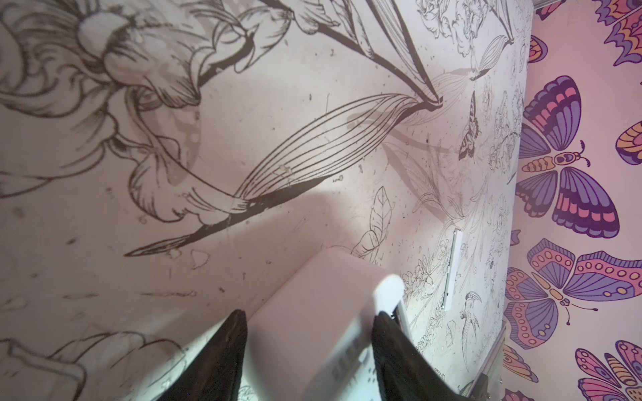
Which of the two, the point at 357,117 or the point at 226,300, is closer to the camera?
the point at 226,300

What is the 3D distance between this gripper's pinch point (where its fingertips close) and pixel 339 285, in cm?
1.9

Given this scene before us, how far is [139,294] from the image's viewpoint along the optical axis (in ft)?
0.267

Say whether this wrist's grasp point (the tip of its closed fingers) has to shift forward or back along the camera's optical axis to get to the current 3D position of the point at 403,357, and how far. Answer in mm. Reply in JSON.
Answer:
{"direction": "back", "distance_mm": 26}

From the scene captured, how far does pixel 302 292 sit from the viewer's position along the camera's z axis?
10.3 cm

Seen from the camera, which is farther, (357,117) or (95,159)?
(357,117)

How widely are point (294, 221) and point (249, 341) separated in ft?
0.189

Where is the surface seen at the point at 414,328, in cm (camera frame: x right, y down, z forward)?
(10.9, 12.9, 23.4)

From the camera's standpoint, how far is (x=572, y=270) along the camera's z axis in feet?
1.621

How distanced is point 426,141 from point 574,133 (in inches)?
21.13

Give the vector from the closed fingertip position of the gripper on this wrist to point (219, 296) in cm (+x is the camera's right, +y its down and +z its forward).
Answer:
(-4.0, -0.9, 0.5)

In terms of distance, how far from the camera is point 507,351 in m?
0.591

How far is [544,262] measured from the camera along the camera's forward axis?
0.527 meters

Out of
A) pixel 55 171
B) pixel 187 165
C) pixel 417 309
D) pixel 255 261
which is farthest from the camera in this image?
pixel 417 309

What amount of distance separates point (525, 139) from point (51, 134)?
2.536ft

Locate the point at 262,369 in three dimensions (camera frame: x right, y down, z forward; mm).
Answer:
(-18, 60, 84)

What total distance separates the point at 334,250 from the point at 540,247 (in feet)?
2.210

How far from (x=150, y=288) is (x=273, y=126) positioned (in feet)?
0.264

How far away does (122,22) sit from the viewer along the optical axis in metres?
0.073

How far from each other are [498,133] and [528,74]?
11.78 inches

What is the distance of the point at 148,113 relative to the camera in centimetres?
7.9

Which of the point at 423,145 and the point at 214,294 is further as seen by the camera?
the point at 423,145

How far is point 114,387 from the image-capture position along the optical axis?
0.079 metres

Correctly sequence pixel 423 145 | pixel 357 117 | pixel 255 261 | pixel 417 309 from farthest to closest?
pixel 417 309, pixel 423 145, pixel 357 117, pixel 255 261

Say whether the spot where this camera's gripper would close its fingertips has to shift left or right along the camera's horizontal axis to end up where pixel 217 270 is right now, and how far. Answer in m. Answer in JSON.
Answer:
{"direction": "left", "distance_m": 0.040}

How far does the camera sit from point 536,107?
527 millimetres

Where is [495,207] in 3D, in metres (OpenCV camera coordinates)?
(0.347, 0.019, 0.419)
